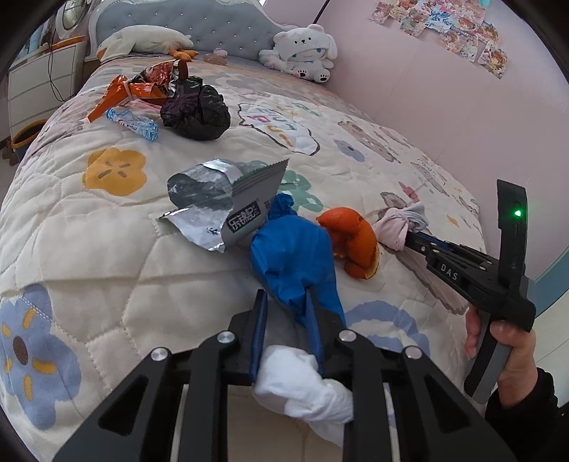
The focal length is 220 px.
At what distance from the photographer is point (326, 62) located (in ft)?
4.815

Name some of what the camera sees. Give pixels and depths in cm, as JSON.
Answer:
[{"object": "orange snack wrapper", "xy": [139, 85], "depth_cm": 15.8}, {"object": "blue candy wrapper", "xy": [133, 123], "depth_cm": 17.2}, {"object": "white crumpled bag", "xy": [295, 377], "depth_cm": 6.6}, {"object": "orange peel", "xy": [356, 242], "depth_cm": 17.5}, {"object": "torn silver snack wrapper", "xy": [221, 206], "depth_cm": 11.4}, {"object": "crumpled blue plastic bag", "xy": [292, 249], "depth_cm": 11.4}]

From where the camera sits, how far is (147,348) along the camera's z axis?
0.077 m

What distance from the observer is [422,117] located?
117.8cm

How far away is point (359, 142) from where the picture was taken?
0.528m

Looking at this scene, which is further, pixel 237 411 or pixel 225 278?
pixel 225 278

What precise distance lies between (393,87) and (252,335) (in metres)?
1.911

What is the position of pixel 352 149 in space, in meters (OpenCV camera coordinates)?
(0.148, -0.203, 0.435)

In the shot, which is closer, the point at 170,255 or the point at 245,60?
the point at 170,255

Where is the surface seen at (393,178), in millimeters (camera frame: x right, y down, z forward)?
(245, -143, 437)

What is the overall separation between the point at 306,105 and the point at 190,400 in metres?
0.748

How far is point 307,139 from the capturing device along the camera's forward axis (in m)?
0.352

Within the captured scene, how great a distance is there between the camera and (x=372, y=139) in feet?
2.166

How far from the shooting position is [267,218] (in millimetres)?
131

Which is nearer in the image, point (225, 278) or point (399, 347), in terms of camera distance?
point (225, 278)

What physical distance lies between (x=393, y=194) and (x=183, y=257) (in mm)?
368

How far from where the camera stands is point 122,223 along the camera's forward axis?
11.0 cm

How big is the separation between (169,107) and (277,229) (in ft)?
0.643
